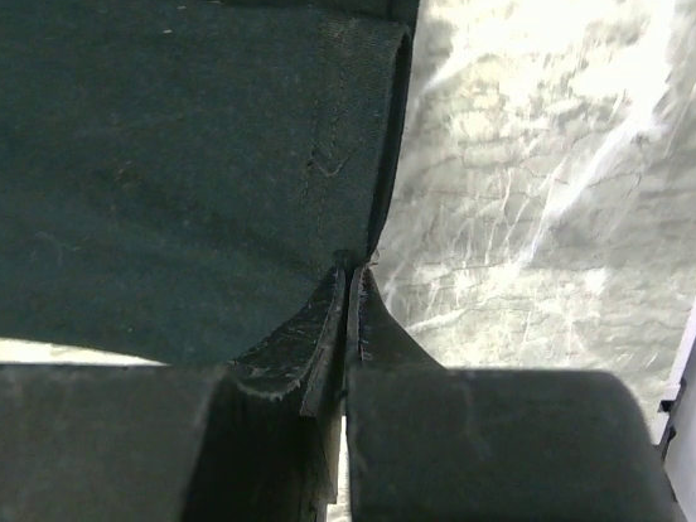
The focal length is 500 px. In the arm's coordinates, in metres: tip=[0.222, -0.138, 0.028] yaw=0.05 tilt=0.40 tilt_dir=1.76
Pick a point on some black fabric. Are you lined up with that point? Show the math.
Black fabric: pixel (172, 153)
Where the gripper would land: (356, 246)
Error right in the picture ≈ -0.059 m
Error up in the picture ≈ 0.031 m
Picture right, in the arm's axes = (cos(yaw), sin(yaw)) = (cos(0.05), sin(0.05)) = (0.999, 0.050)
Picture up, in the arm's axes = (-sin(yaw), cos(yaw)) = (-0.050, 0.999)
Move = error right × picture right + error up × picture up = -0.059 × (0.999, 0.050) + 0.031 × (-0.050, 0.999) = (-0.060, 0.028) m
Goal = tip + move = (0.222, -0.138) + (-0.060, 0.028) = (0.162, -0.110) m
Distance to move = √((-0.060)² + 0.028²) = 0.066 m
Lined up (within 0.02 m)? 0.066 ≥ 0.02, so no
